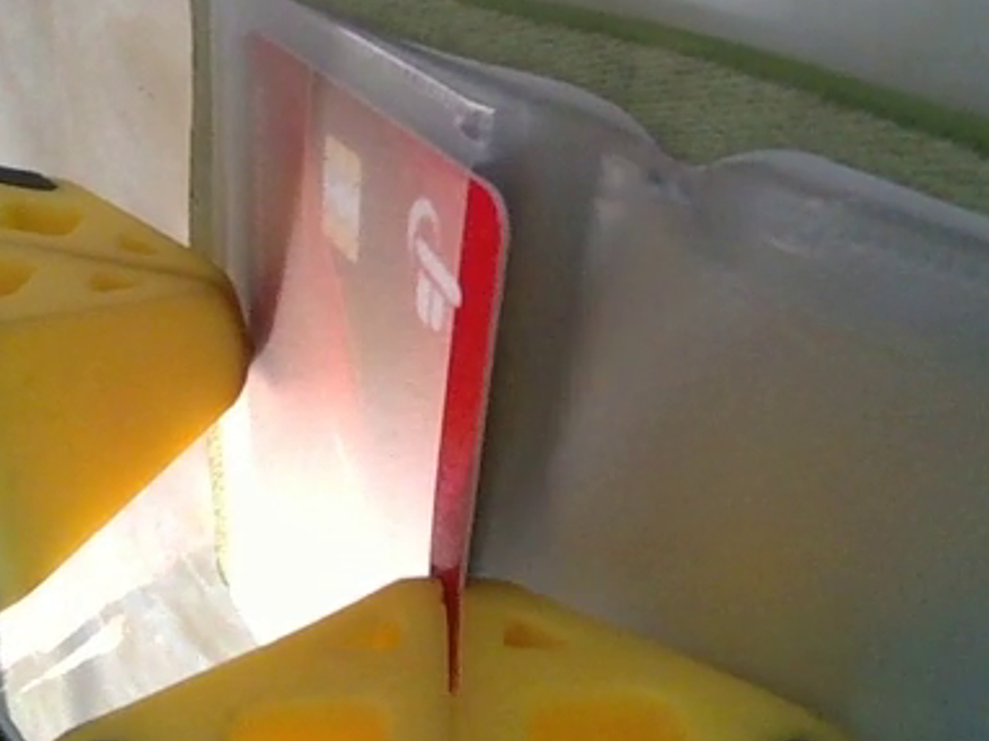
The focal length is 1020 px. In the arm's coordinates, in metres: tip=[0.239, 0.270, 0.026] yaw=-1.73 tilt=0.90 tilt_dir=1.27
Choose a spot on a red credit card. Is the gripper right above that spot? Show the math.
Red credit card: at (352, 435)
Spot straight below the gripper: (560, 575)
Gap right in the image ≈ -0.030 m
Gap up in the image ≈ 0.003 m
Image right, in the arm's axes = (cos(yaw), sin(yaw)) = (cos(-1.73), sin(-1.73)) = (-0.159, -0.987)
Image up, in the arm's axes = (-sin(yaw), cos(yaw)) = (0.987, -0.159)
Move = gap right × image right + gap up × image up = -0.030 × (-0.159, -0.987) + 0.003 × (0.987, -0.159) = (0.008, 0.029) m
Goal = tip + move = (0.239, 0.270) + (0.008, 0.029) = (0.247, 0.299) m
Distance to move = √(0.008² + 0.029²) = 0.030 m
Lined up (within 0.02 m)? 0.030 ≥ 0.02, so no
